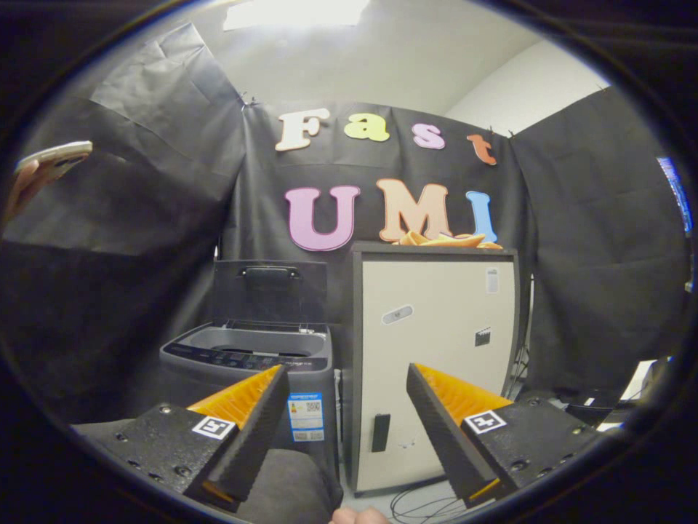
the depth at pixel (510, 327)?
Options: 27.1 centimetres | 40.8 centimetres
Answer:
40.8 centimetres
Is pixel (454, 364) in front of pixel (520, 159), as seen from the camera?
Options: Yes | No
Answer:
Yes
camera to pixel (331, 156) distance pls
Options: 283.4 centimetres | 95.1 centimetres | 489.2 centimetres | 164.2 centimetres
Answer:
95.1 centimetres
Which has more distance from the camera: pixel (510, 255) or pixel (526, 140)?
Options: pixel (510, 255) | pixel (526, 140)
Answer:
pixel (526, 140)
Give me the range from the camera to pixel (323, 407).
Options: 37.0 centimetres | 22.9 centimetres | 14.2 centimetres | 8.8 centimetres
Answer:
37.0 centimetres
For the log: distance between pixel (454, 364) and pixel (526, 140)?
Options: 160.7 centimetres | 55.8 centimetres | 94.7 centimetres
Answer:
160.7 centimetres
